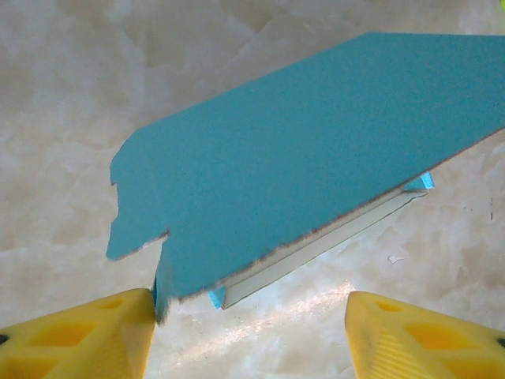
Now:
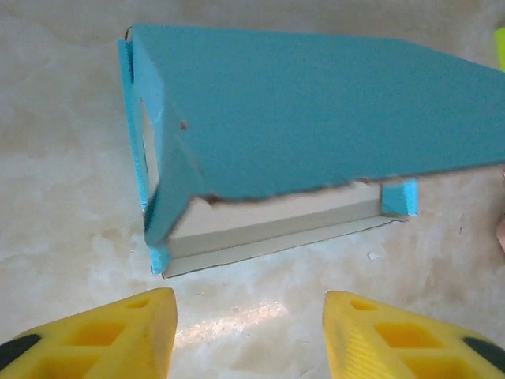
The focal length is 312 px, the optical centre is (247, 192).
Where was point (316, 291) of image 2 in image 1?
[341, 299]
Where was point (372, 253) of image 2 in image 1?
[392, 256]
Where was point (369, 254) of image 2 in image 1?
[390, 258]
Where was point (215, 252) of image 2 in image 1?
[242, 282]
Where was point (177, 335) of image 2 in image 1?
[221, 351]
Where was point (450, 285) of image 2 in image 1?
[489, 271]
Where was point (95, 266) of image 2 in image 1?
hidden
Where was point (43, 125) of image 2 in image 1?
[94, 214]
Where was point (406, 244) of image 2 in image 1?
[429, 241]
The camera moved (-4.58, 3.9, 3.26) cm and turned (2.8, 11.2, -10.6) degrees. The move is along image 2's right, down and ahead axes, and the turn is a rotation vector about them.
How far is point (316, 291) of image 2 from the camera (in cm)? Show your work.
In image 1: (341, 299)
Lens distortion: small
Without the rotation = (341, 299) rotated by (-2.8, -11.2, 10.6) degrees = (257, 322)
Disparity in x = 257 - 316 = -59 px
Pixels from centre = 257 - 247 = 10 px
Depth = (focal length * move right - pixels from centre * move ahead) / disparity = (312 * (-4.58) - 10 * 3.26) / (-59) = (-1428.96 - 32.6) / (-59) = -1461.56 / (-59) = 24.8 cm
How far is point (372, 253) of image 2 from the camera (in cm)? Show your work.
In image 1: (392, 256)
Lens distortion: small
Without the rotation = (392, 256) rotated by (-2.8, -11.2, 10.6) degrees = (310, 286)
Disparity in x = 310 - 372 = -62 px
Pixels from centre = 310 - 247 = 63 px
Depth = (focal length * move right - pixels from centre * move ahead) / disparity = (312 * (-4.58) - 63 * 3.26) / (-62) = (-1428.96 - 205.38) / (-62) = -1634.34 / (-62) = 26.4 cm
